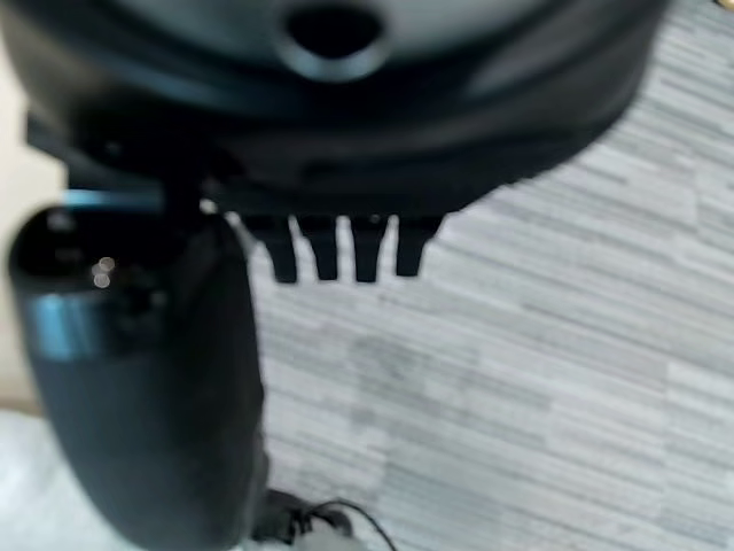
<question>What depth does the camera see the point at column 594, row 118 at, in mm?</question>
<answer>55 mm</answer>
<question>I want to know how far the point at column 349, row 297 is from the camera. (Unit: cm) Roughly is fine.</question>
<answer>65 cm</answer>
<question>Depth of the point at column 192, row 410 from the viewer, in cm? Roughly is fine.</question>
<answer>7 cm</answer>
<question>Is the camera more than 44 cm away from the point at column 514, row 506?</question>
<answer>yes</answer>
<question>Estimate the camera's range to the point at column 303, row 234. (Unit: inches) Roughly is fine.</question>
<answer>4 in</answer>
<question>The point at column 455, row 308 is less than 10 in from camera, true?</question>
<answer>no</answer>
